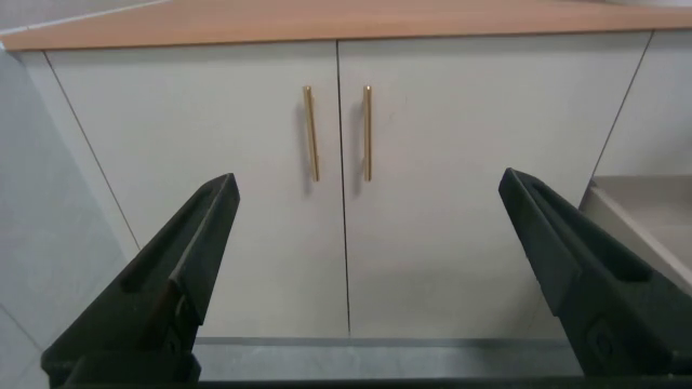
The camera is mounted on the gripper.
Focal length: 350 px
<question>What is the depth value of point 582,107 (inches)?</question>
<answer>Looks like 20.2 inches.</answer>
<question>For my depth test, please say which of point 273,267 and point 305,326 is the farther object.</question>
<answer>Point 305,326 is farther.</answer>
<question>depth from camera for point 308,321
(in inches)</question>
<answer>Maybe 31.9 inches.</answer>
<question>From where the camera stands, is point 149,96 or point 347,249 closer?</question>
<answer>It's point 149,96.</answer>
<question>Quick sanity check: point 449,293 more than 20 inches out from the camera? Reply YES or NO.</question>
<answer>YES</answer>
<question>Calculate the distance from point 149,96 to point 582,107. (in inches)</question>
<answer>Estimated: 25.2 inches.</answer>
